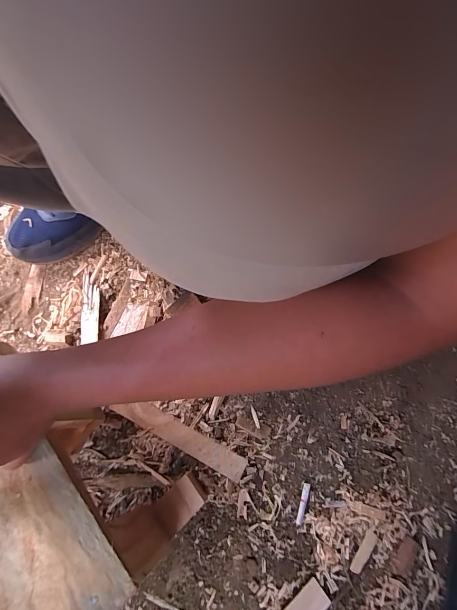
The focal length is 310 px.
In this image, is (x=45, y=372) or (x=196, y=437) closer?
(x=45, y=372)

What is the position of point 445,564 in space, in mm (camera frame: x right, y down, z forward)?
(255, 305, 357)

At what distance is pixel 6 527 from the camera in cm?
25.0

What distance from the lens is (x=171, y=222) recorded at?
116 mm

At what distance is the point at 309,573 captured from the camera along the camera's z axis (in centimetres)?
35.8

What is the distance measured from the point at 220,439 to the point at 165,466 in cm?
7.7

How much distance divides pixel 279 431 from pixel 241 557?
149mm

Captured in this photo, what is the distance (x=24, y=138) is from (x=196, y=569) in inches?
19.52

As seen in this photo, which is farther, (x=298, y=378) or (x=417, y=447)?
(x=417, y=447)

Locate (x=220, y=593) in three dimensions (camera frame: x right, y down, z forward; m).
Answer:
(-0.010, 0.332, 0.351)

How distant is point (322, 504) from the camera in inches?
15.32

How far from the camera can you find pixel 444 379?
0.446m

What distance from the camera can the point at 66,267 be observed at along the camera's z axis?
0.512 metres

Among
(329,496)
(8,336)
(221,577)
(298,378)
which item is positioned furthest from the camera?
(8,336)

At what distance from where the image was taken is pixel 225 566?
358 millimetres

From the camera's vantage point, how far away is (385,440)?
0.411 meters

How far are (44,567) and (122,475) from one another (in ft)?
0.517

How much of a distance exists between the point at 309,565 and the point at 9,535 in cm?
32.2

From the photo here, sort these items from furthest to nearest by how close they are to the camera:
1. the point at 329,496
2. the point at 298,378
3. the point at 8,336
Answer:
the point at 8,336 > the point at 329,496 > the point at 298,378

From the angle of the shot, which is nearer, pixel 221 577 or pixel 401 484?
pixel 221 577

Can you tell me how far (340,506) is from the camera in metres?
0.387

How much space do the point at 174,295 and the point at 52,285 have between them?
0.665 feet

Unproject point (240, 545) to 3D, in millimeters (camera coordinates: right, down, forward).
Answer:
(14, 290, 366)
